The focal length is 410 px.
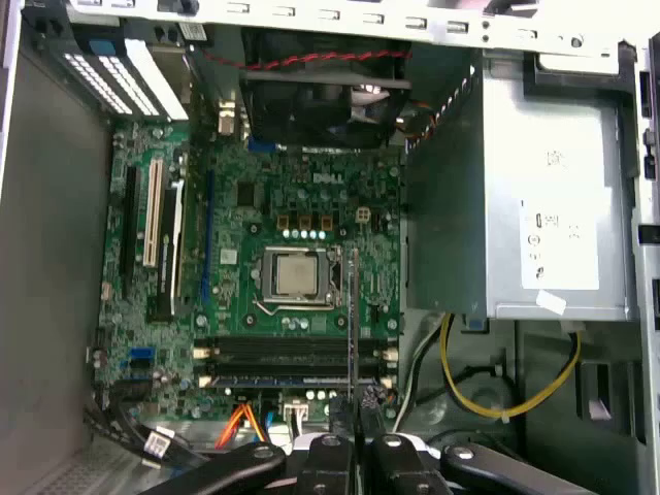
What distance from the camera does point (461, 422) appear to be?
0.354 meters

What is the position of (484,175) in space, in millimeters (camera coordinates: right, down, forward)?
(86, -43, 224)

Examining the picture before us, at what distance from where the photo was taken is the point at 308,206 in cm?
35.7

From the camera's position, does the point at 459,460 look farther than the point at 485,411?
No

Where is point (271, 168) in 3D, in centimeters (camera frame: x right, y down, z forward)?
(-5.0, -7.4, 35.9)

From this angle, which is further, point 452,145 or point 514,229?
point 452,145

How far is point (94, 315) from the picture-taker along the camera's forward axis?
12.99 inches

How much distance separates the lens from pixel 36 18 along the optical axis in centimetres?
21.0

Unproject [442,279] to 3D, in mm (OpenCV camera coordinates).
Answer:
(78, 18, 278)

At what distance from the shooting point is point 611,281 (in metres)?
0.220

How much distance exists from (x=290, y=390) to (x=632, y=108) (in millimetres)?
299

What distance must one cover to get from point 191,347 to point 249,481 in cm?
26.1

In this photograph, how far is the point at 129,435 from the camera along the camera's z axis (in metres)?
0.317

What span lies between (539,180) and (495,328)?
0.579 ft

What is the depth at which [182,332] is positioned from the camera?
0.338 m

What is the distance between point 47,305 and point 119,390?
0.095 m

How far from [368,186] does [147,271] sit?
202mm

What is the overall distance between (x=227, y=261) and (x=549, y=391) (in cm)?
27.1

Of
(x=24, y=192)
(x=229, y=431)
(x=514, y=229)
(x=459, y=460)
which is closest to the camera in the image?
(x=459, y=460)

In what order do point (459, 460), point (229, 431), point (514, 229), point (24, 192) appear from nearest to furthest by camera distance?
point (459, 460) → point (514, 229) → point (24, 192) → point (229, 431)

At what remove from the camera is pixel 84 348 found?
0.318 m

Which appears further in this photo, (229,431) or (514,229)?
(229,431)

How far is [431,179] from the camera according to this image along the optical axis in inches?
11.86
